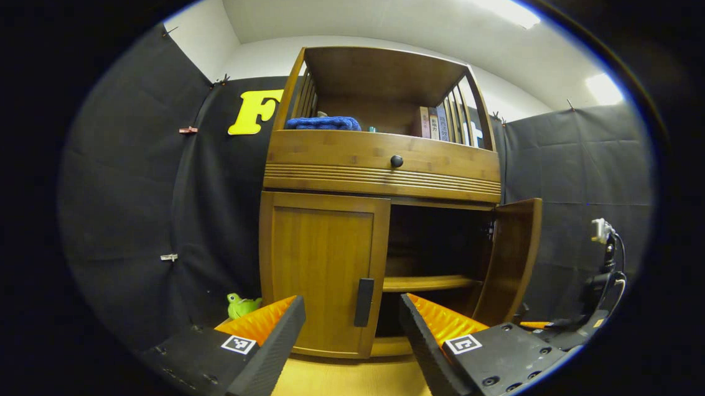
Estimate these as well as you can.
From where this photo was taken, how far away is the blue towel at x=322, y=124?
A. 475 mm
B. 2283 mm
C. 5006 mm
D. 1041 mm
A
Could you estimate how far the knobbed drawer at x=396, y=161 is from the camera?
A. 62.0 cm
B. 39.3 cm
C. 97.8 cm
B
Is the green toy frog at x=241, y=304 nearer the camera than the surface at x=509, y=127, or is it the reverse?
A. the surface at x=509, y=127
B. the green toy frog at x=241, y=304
B
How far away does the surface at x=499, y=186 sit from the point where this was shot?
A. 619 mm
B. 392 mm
B
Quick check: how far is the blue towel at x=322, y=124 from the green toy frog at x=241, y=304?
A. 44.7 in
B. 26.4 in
B
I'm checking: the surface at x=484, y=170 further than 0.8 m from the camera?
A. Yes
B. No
B
